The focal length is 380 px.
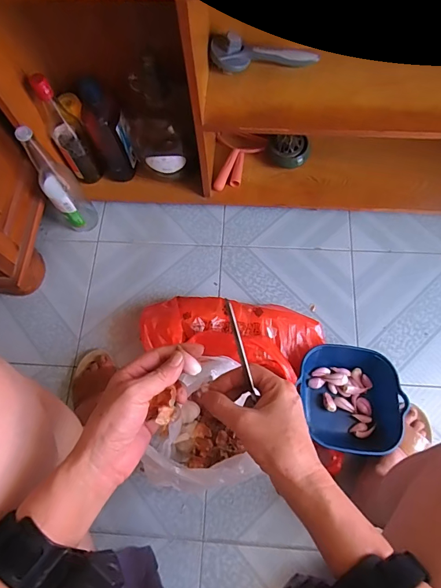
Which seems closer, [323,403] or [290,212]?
[323,403]

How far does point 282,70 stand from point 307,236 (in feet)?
1.15

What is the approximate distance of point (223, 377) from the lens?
0.37 metres

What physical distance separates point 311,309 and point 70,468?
0.63 meters

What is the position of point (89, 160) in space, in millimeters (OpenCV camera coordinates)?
(-291, -299, 846)

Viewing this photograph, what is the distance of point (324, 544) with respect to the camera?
0.28 meters

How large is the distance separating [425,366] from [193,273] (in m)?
0.53

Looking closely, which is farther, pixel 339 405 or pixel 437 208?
pixel 437 208

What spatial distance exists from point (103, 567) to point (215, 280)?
25.03 inches

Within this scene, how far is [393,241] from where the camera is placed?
2.868ft

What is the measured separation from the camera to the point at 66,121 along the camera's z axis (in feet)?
2.53

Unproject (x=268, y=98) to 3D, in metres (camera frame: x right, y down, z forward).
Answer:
(0.088, -0.357, 0.691)

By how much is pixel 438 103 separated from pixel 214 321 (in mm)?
586

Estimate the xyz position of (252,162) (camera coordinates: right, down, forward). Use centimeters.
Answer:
(7.6, -31.1, 89.5)

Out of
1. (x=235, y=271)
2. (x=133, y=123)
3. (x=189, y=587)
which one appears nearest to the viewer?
(x=189, y=587)

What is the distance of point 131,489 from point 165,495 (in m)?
0.07

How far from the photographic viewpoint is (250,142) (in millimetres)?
930

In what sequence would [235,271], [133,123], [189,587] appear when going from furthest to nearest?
[235,271] > [133,123] > [189,587]

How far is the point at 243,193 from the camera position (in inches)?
34.78

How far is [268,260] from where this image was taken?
87.2 cm

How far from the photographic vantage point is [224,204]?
89.7cm

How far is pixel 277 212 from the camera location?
3.005ft

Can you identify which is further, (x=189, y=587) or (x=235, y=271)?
(x=235, y=271)
